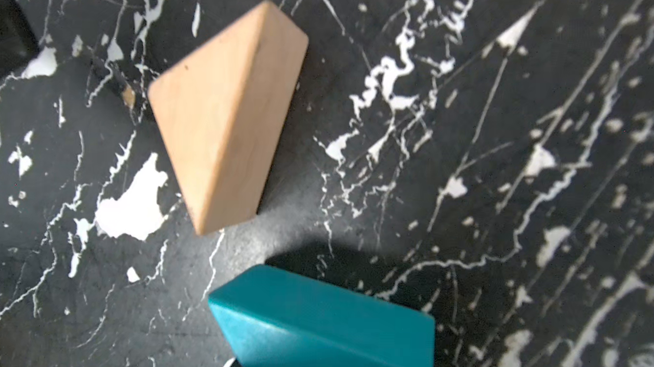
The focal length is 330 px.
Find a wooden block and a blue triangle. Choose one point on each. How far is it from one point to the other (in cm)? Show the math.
Wooden block: at (219, 100), depth ≈ 8.2 cm
Blue triangle: at (333, 350), depth ≈ 7.5 cm
Gap across the image ≈ 6.2 cm
Depth gap = 8.2 − 7.5 = 0.7 cm
Distance = √(gap across the image² + depth gap²) = √(6.2² + 0.7²) = 6.2 cm
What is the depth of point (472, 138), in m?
0.09
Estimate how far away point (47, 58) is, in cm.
14.1
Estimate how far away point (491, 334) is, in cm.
9.3
